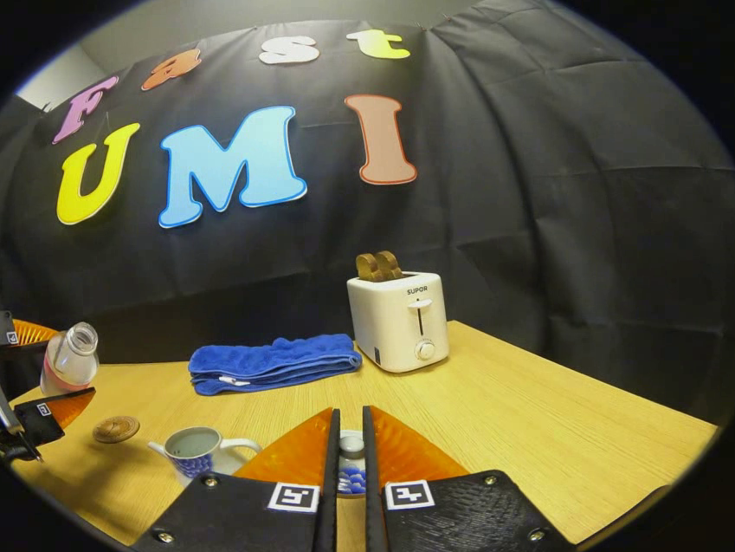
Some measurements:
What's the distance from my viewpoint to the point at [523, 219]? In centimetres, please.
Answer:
Looks like 60.5 cm.
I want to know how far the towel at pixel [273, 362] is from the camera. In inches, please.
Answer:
That's 18.0 in.
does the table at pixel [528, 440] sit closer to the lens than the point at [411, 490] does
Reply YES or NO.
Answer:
NO
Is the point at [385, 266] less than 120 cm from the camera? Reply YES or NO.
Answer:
YES
